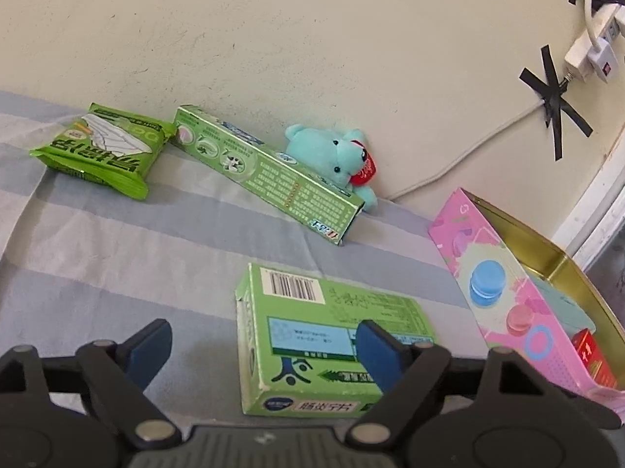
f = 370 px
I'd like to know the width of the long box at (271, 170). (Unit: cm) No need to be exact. I'd put it at 4 centimeters.
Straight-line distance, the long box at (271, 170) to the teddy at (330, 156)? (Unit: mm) Roughly 68 millimeters.
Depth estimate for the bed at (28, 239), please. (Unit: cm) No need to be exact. About 18 centimeters from the camera.
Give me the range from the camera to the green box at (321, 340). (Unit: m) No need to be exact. 0.17 meters.
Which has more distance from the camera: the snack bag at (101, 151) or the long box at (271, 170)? Looks like the long box.
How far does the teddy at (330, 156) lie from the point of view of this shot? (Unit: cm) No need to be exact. Approximately 34 centimeters.
